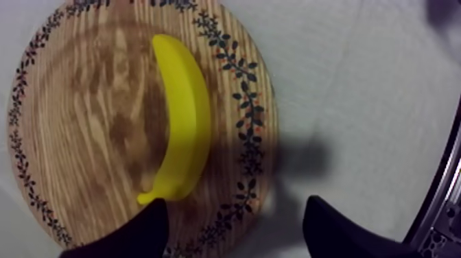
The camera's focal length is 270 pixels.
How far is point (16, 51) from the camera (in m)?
0.263
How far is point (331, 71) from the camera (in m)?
0.224
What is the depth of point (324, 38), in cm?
22.4
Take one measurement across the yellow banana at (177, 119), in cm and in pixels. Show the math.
Real size ≈ 13.7 cm
Opposite edges: (170, 200), (185, 47)
Apparent size = √((185 − 170)² + (200 − 47)²) = 154 px
